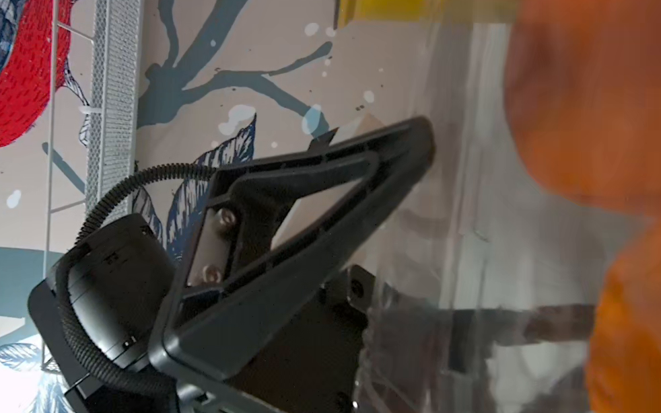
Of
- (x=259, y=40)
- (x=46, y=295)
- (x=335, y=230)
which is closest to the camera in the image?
(x=335, y=230)

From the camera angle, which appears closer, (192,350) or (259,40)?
(192,350)

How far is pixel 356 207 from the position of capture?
0.358 feet

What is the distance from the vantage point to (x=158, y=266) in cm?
21.4

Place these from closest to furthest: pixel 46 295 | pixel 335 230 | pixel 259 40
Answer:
1. pixel 335 230
2. pixel 46 295
3. pixel 259 40

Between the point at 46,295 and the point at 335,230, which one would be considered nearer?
the point at 335,230

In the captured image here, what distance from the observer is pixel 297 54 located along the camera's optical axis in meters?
0.481

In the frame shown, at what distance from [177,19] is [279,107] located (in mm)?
143

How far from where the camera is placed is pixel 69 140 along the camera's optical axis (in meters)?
0.484

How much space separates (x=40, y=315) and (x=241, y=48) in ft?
1.154

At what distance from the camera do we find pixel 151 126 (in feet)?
1.596

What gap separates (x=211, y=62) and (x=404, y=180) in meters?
0.425

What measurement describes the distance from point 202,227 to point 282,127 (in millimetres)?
362

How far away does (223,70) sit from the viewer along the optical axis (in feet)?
1.581

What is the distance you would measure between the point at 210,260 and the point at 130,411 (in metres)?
0.129

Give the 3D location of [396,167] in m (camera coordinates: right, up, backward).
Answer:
(0.014, 0.008, -0.110)

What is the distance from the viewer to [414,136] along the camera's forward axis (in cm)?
11.0

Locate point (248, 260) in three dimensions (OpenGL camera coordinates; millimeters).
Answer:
(-26, -15, -136)

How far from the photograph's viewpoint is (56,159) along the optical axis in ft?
1.595

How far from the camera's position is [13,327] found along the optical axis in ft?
1.674

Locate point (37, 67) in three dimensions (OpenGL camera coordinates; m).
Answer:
(-0.339, 0.150, -0.473)

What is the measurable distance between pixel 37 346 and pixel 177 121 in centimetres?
32.1

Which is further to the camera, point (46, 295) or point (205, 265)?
point (46, 295)
